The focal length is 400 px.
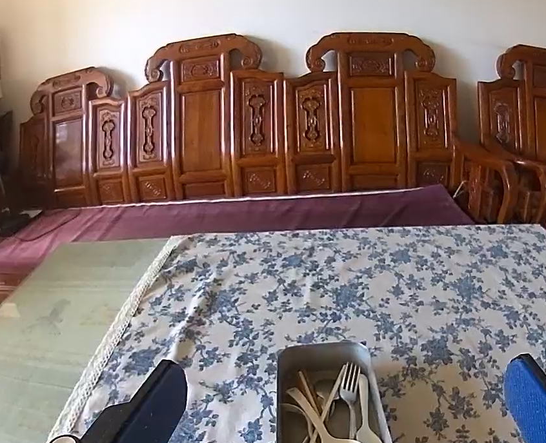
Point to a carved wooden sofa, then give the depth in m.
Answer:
(283, 126), 1.578 m

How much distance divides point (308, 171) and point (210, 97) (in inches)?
20.60

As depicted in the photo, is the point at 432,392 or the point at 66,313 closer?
the point at 432,392

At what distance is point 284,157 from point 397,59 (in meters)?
0.611

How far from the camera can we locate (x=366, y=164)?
5.091 ft

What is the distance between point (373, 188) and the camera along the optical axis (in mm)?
1565

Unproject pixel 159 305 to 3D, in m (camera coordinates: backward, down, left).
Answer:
(-0.738, 0.157, 0.224)

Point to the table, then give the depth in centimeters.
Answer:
(43, 327), 69.4 centimeters

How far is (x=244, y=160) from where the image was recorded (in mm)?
1620

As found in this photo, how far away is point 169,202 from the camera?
5.430 feet

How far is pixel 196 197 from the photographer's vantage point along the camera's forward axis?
5.512 ft

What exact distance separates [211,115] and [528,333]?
1.425m

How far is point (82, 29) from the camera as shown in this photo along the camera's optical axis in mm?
1614

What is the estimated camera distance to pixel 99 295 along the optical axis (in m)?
0.790

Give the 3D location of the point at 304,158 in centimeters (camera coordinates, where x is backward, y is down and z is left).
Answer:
(-158.4, -25.4, -12.2)

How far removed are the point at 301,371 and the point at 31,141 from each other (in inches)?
75.47

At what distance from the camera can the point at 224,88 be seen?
1.587 m

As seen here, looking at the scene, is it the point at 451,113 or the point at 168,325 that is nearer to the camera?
the point at 168,325

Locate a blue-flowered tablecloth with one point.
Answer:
[411,302]

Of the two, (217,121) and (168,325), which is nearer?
(168,325)
